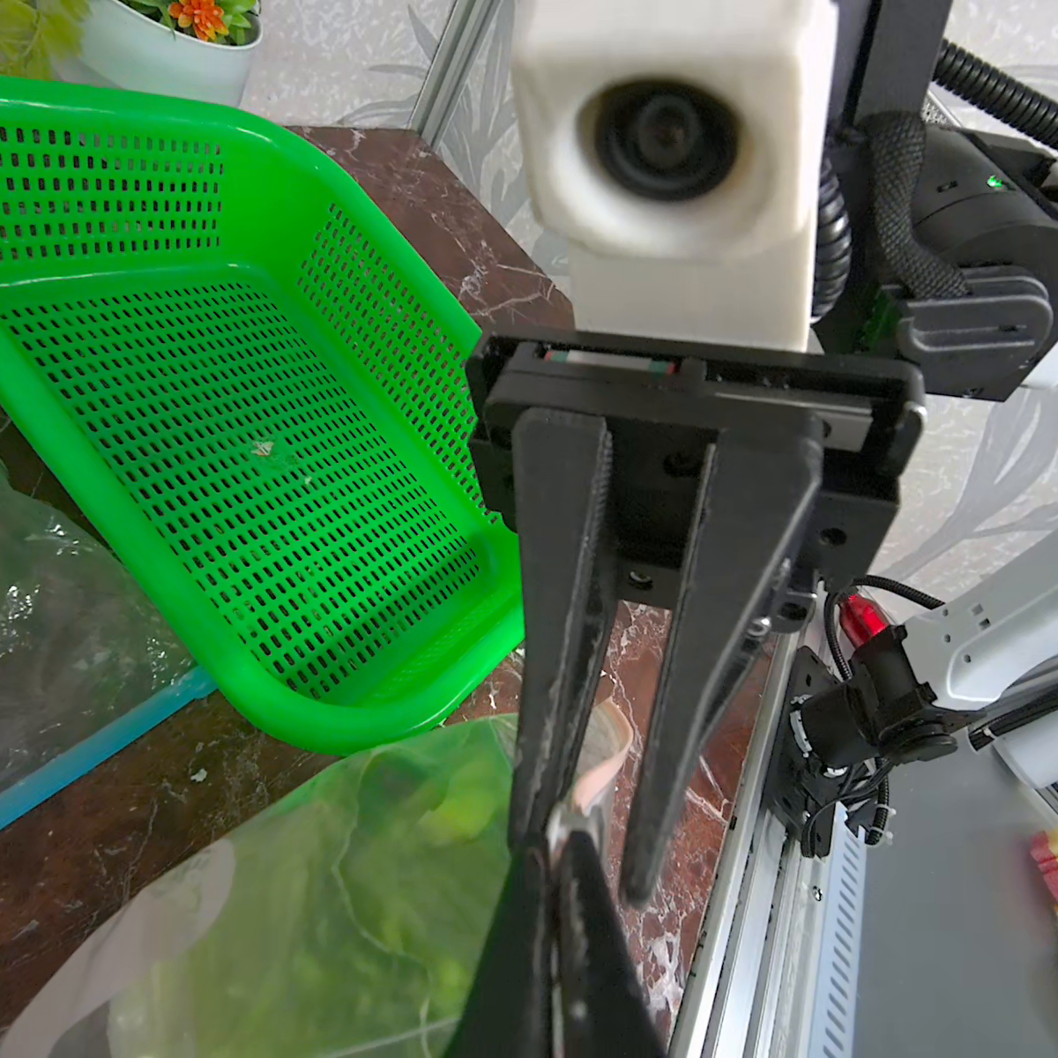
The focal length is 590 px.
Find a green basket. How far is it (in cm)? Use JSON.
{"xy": [206, 324], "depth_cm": 41.2}
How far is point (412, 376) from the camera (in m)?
0.449
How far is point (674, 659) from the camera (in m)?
0.105
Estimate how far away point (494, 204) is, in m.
0.810
